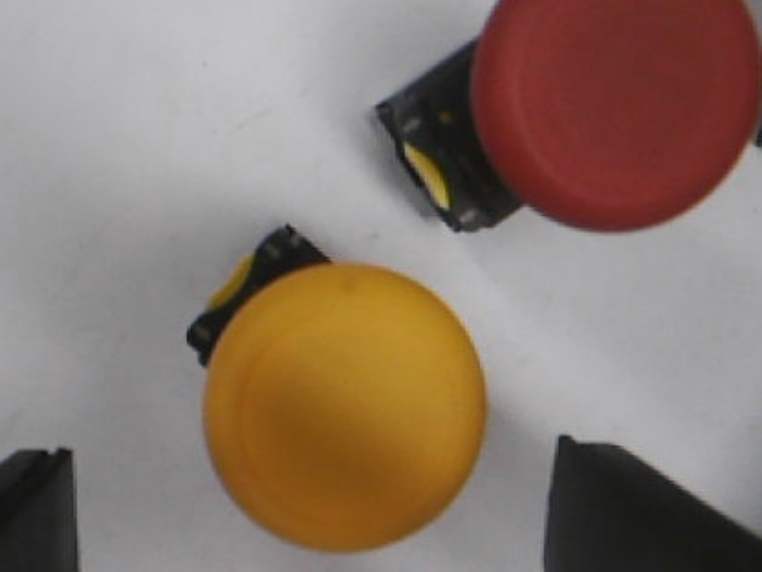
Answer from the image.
<question>Which side of the yellow button near <345, 406>, left or right, should a spoon go if it must sit between the yellow button near <345, 406> and the red button near <616, 74> in the picture?</question>
<answer>right</answer>
<question>If a scanner moves across this frame right to left, which of the red button near <616, 74> or the yellow button near <345, 406> gets scanned earlier?</question>
<answer>the red button</answer>
